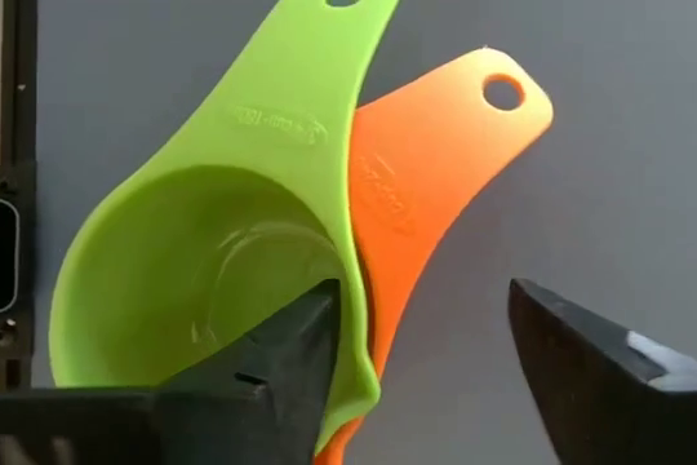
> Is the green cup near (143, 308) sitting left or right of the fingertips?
left
